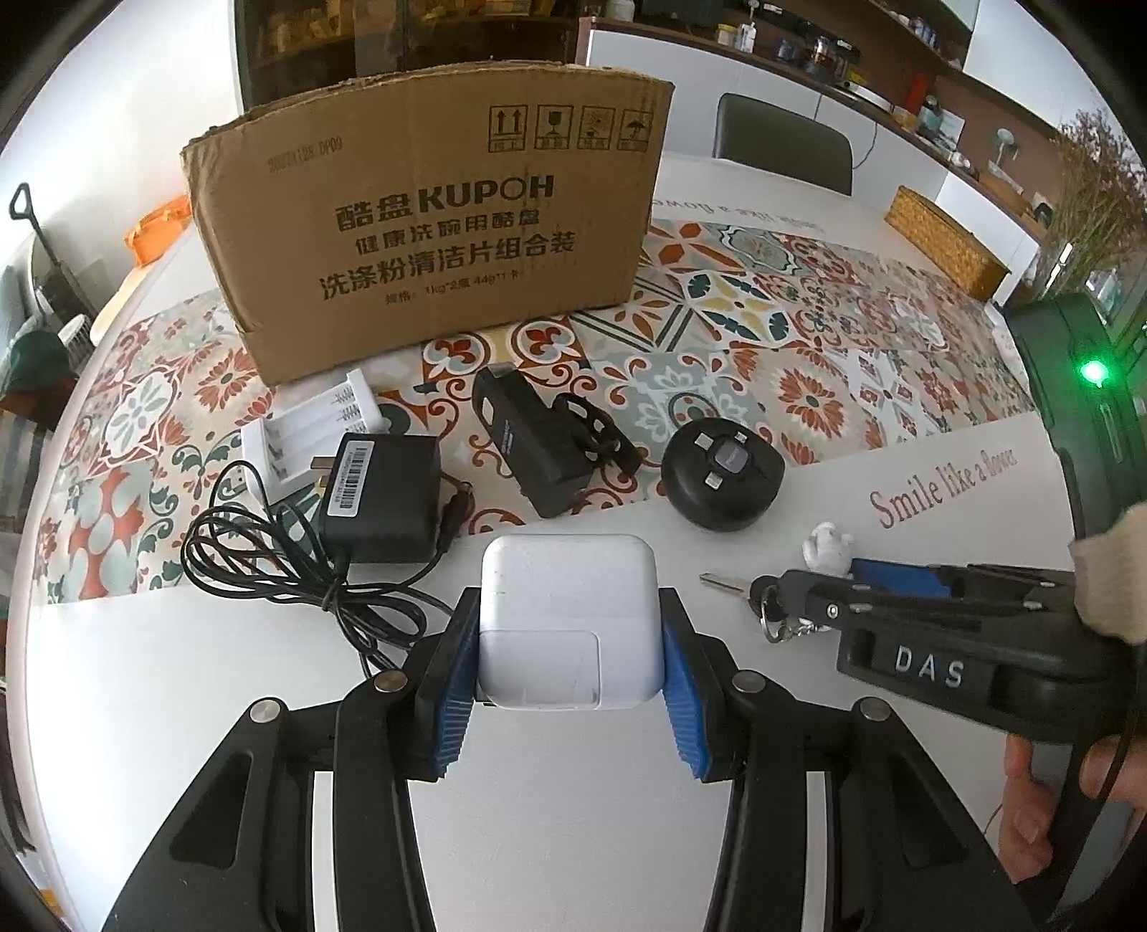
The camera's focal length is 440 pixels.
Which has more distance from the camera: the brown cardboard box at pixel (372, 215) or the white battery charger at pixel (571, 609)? The brown cardboard box.
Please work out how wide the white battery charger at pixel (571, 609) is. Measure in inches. 1.7 in.
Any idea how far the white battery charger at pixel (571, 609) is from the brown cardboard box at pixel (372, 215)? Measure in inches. 7.3 in.
